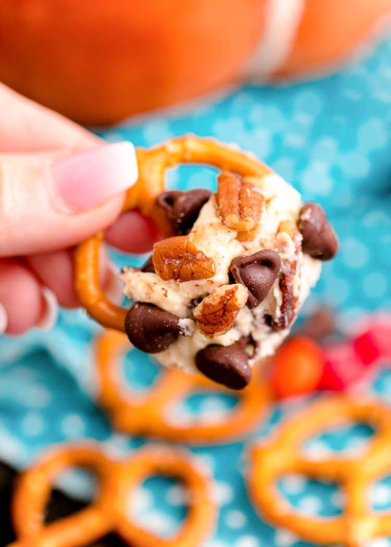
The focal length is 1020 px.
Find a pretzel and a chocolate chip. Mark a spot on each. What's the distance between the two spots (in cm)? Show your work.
Pretzel: pixel (149, 208), depth ≈ 17.8 cm
Chocolate chip: pixel (256, 273), depth ≈ 14.9 cm
Gap across the image ≈ 2.0 cm
Depth gap = 17.8 - 14.9 = 2.9 cm
Total distance = √(gap across the image² + depth gap²) = √(2.0² + 2.9²) = 3.5 cm
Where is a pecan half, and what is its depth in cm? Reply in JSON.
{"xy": [181, 260], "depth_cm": 15.3}
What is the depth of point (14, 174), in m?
0.175
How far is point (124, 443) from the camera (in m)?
0.252
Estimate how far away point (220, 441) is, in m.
0.249
